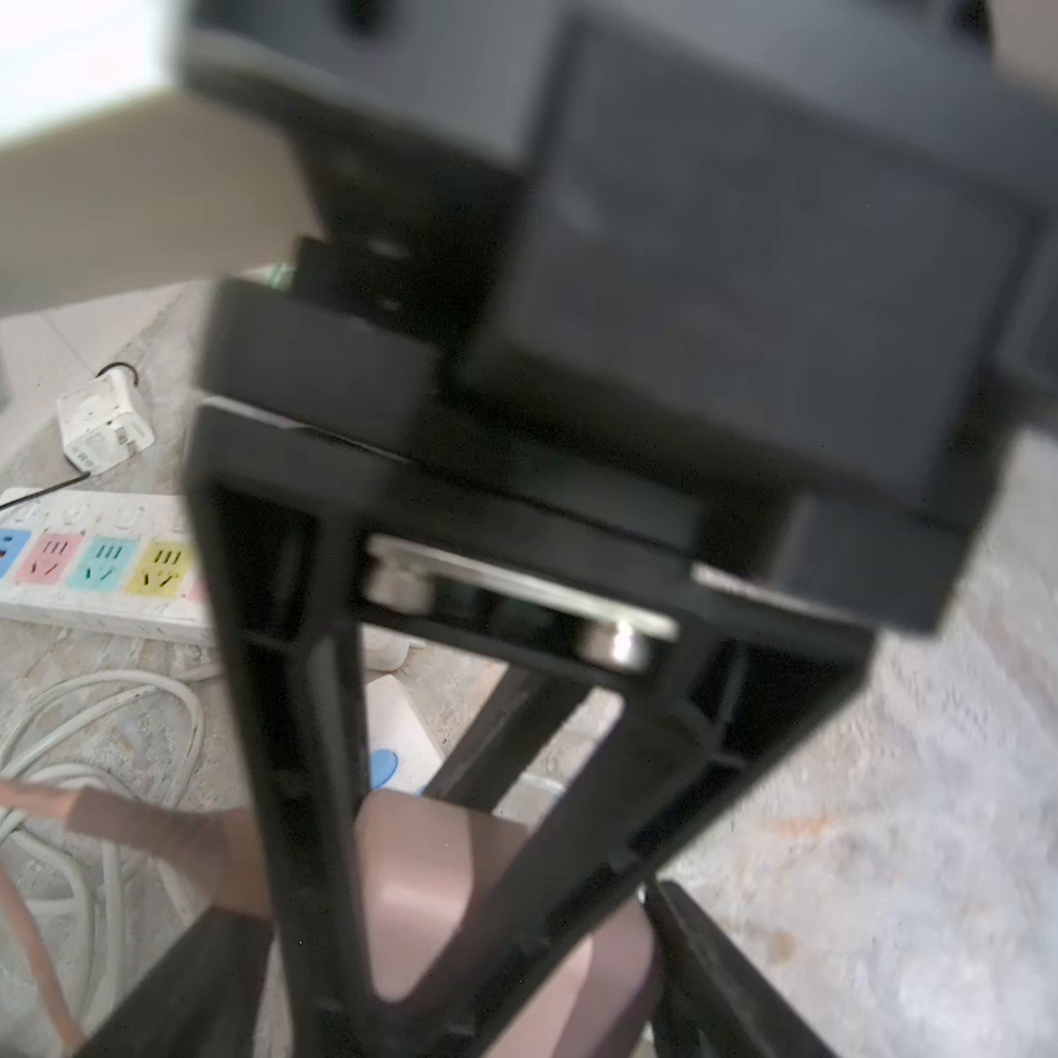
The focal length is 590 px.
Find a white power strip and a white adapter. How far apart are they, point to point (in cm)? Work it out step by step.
White power strip: pixel (85, 560), depth ≈ 35.2 cm
White adapter: pixel (102, 413), depth ≈ 42.4 cm
Offset across the image ≈ 10.4 cm
Depth offset = 42.4 - 35.2 = 7.2 cm
Distance = √(offset across the image² + depth offset²) = √(10.4² + 7.2²) = 12.6 cm
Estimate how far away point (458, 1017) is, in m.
0.085
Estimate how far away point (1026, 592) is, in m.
0.263
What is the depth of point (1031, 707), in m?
0.240
